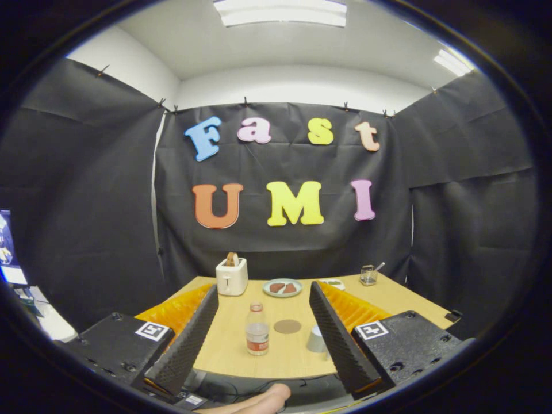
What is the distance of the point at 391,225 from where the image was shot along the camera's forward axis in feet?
3.888

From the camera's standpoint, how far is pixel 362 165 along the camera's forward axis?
4.066ft

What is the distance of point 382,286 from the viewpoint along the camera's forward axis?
2.608 ft

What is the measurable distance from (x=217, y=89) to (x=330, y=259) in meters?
1.889

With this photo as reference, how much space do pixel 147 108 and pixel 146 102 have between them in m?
0.064

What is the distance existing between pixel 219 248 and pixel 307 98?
1533 millimetres

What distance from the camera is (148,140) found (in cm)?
100.9

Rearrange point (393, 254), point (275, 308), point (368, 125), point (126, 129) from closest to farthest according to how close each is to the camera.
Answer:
1. point (275, 308)
2. point (126, 129)
3. point (393, 254)
4. point (368, 125)

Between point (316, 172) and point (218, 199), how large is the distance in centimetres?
67.0

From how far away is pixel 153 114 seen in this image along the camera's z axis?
1015 mm

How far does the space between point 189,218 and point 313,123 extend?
1.164 meters

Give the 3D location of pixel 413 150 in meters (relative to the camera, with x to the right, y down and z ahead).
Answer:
(1.092, -0.522, 1.131)

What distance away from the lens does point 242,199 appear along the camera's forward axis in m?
1.159

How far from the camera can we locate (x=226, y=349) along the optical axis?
0.374m

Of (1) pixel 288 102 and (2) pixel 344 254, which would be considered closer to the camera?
(2) pixel 344 254

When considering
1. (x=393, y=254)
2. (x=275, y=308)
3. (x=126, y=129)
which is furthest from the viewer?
(x=393, y=254)

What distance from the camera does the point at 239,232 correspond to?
1.122 m

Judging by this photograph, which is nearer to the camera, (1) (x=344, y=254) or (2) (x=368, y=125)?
(1) (x=344, y=254)

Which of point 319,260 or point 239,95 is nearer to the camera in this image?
point 319,260

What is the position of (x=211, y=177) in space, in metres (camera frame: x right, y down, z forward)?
(-0.420, -0.226, 1.169)

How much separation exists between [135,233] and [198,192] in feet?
1.662

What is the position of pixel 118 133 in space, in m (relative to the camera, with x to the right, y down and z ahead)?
(-0.932, -0.535, 0.748)

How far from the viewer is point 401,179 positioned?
4.019 feet
